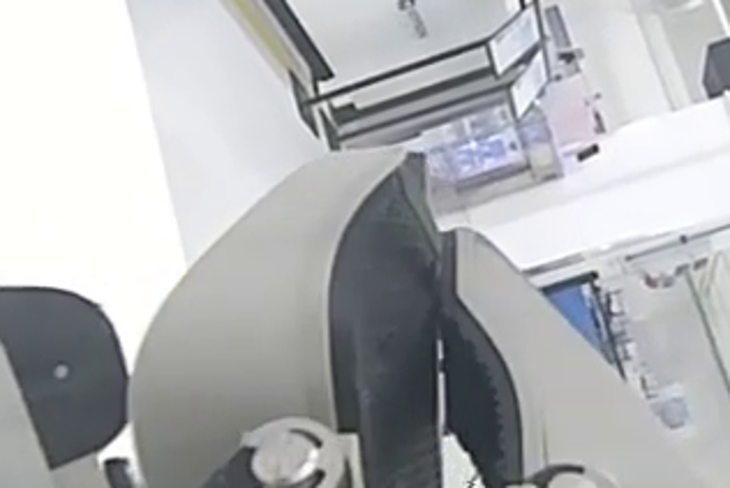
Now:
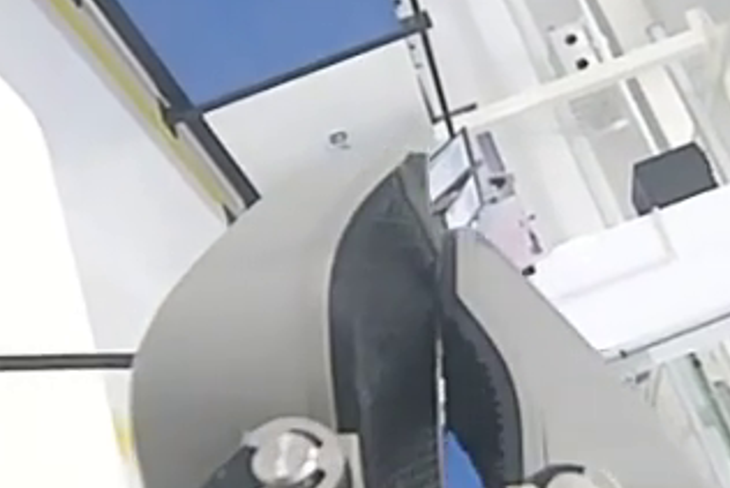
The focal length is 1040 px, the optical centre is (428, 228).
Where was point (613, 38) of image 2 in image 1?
out of view
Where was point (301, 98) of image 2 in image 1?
out of view
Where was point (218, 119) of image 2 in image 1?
out of view
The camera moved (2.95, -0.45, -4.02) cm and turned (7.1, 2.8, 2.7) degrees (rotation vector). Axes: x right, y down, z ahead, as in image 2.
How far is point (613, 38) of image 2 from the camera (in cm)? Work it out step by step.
In image 1: out of view, so can't triangulate
Depth: about 524.1 cm
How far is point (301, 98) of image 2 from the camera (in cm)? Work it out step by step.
In image 1: out of view, so can't triangulate
Depth: about 401.6 cm
